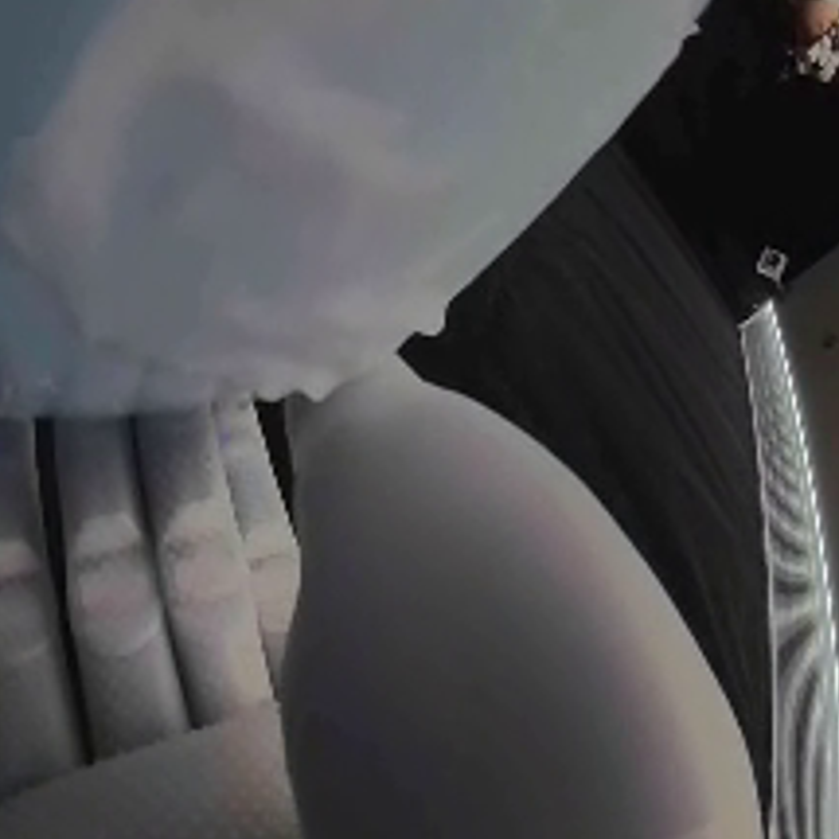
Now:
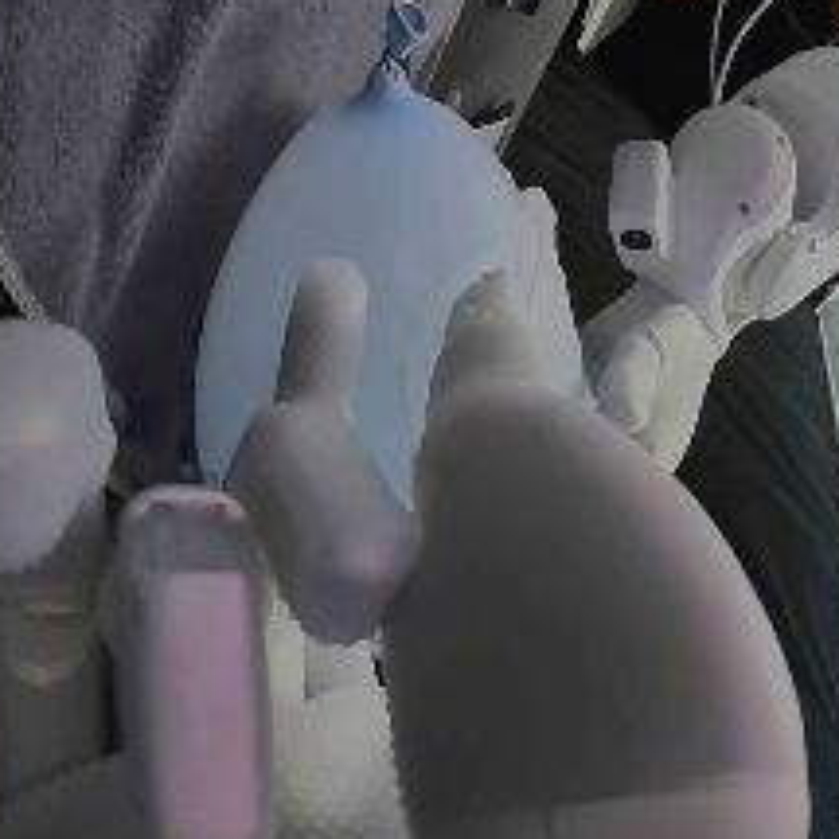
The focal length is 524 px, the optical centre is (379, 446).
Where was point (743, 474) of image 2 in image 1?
[662, 452]
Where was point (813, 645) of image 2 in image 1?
[731, 646]
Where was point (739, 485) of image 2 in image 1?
[658, 462]
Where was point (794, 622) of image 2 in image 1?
[711, 619]
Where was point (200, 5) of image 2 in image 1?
out of view
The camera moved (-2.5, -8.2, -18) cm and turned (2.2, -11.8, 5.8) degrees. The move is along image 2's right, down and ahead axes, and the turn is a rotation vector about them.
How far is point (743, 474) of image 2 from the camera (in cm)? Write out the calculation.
In image 1: (662, 452)
Lens distortion: too large to triangulate
Depth by eye ≈ 125.5 cm
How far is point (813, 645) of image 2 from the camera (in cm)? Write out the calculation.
In image 1: (731, 646)
Lens distortion: too large to triangulate
Depth by eye ≈ 107.3 cm
